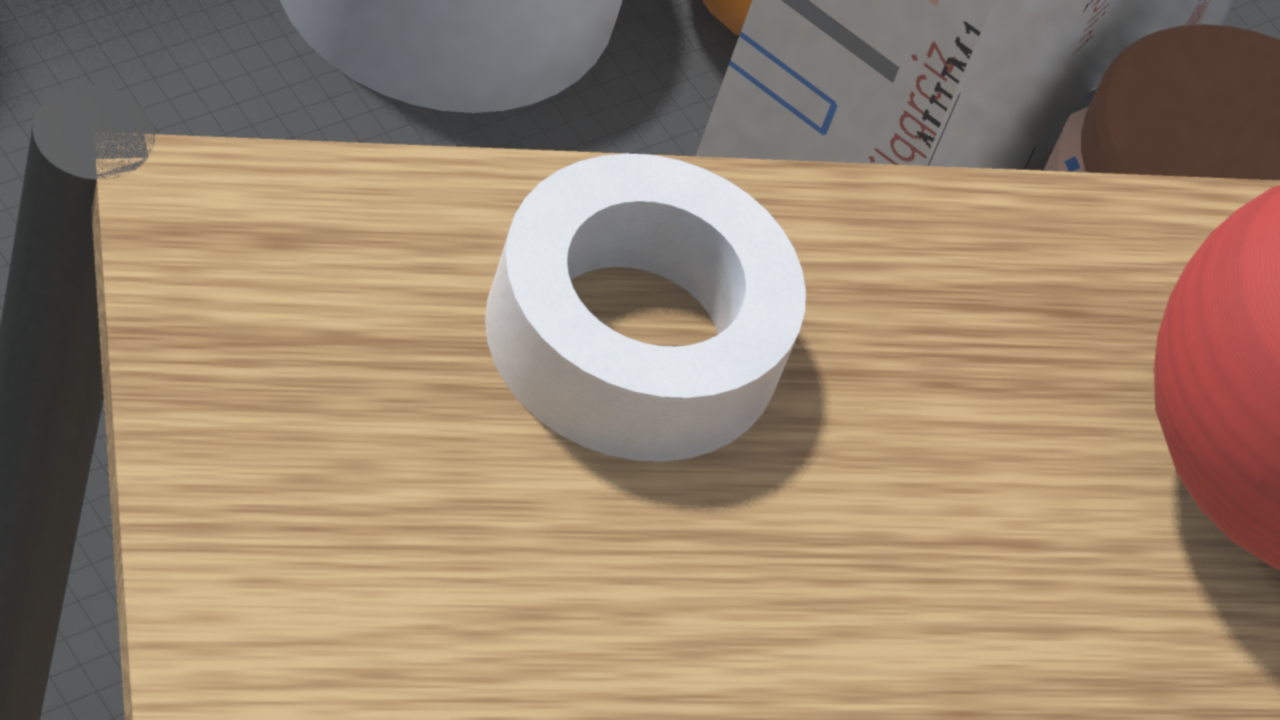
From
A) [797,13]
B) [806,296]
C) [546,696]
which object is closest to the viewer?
[546,696]

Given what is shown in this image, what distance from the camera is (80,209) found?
27.98 inches

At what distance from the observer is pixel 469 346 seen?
701 millimetres

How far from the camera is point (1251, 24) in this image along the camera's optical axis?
116.1cm

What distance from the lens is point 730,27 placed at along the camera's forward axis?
109.1cm

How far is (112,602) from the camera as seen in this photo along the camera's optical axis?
37.64 inches

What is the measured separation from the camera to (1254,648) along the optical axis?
2.294ft

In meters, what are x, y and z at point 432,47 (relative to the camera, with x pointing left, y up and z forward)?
(0.055, 0.082, 1.053)

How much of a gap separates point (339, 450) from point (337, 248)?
4.4cm

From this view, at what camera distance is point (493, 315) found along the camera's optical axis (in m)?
0.698

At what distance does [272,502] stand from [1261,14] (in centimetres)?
56.4

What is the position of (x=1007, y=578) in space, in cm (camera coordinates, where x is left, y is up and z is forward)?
(-6.4, -3.8, 69.6)

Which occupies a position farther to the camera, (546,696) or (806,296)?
(806,296)

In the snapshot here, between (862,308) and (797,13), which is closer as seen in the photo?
(862,308)

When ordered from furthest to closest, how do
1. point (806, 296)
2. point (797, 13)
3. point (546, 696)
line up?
1. point (797, 13)
2. point (806, 296)
3. point (546, 696)

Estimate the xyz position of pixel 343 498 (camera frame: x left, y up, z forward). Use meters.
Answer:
(0.050, -0.023, 0.675)

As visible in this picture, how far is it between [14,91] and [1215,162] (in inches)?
12.57

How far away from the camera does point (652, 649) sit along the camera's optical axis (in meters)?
0.671

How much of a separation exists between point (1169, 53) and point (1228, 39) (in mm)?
17

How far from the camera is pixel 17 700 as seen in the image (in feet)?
2.759

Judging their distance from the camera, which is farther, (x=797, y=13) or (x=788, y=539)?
(x=797, y=13)

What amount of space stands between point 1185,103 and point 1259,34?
3.3 cm

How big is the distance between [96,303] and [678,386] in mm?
120
